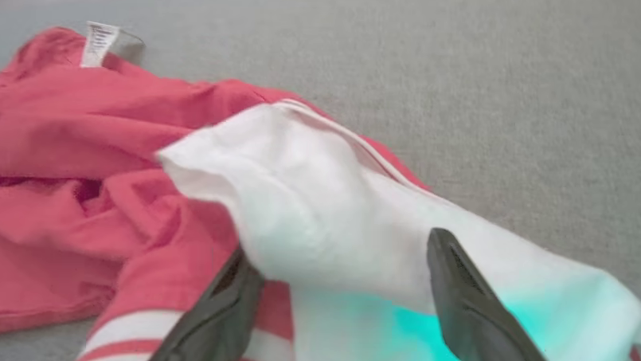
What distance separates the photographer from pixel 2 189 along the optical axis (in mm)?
208

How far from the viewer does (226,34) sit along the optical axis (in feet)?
1.011

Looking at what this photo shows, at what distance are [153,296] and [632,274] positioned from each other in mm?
171

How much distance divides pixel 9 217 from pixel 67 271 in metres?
0.039

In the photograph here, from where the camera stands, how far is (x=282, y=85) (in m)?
0.249

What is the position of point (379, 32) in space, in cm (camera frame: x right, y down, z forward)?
(4.0, -10.1, 27.4)

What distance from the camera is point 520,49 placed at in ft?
0.781

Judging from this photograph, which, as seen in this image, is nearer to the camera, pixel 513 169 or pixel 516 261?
pixel 516 261

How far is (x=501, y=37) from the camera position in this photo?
249 millimetres

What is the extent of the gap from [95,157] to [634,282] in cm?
23.7

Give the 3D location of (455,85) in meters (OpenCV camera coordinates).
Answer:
(0.077, -0.054, 0.224)

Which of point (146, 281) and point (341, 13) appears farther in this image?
point (341, 13)

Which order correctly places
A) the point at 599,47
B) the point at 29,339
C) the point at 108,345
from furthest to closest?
the point at 599,47 > the point at 29,339 > the point at 108,345

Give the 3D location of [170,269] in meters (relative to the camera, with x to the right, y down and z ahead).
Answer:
(-0.040, 0.024, 0.106)

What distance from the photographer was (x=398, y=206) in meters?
0.117

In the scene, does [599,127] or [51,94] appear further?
[51,94]

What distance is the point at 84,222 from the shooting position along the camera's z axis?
161 millimetres

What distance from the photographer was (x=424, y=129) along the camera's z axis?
206 mm

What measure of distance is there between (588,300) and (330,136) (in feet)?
0.300

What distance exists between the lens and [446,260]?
9.0 centimetres

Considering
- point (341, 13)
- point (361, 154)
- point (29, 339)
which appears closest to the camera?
point (361, 154)

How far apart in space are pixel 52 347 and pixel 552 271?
0.203m

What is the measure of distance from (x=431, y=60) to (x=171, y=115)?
15.4cm
